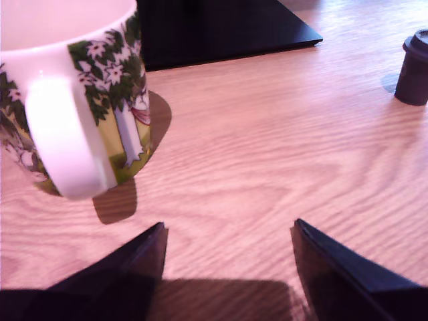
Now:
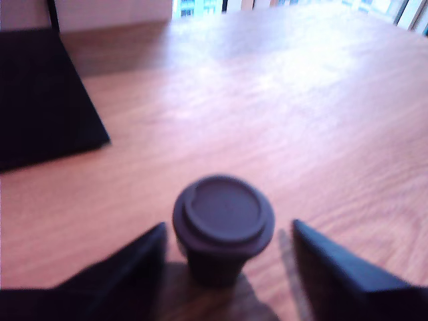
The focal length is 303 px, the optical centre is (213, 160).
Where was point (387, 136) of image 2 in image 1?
out of view
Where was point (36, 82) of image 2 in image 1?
[261, 12]
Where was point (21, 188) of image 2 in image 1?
[278, 61]
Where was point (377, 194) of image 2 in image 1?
out of view
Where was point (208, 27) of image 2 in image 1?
out of view
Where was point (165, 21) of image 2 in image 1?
out of view
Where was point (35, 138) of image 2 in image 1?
[278, 37]
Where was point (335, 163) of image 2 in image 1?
out of view
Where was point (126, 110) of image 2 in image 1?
[321, 29]
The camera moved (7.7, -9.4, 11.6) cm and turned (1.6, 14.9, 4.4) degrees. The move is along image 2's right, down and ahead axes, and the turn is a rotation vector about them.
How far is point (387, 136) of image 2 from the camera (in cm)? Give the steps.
Match in image 1: out of view, so can't triangulate
Depth by eye ≈ 22.5 cm
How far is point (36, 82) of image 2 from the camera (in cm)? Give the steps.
Match in image 1: (261, 12)
Lens distortion: small
With the camera's turn undone = (261, 12) rotated by (-1.6, -14.9, -4.4) degrees = (171, 23)
Shift in x = 171 - 36 = 135 px
Pixels from centre = 171 - 213 = -42 px
Depth = (focal length * move right - pixels from centre * move ahead) / shift = (303 * 7.7 - (-42) * 11.6) / 135 = (2333.1 - (-487.2)) / 135 = 2820.3 / 135 = 20.9 cm
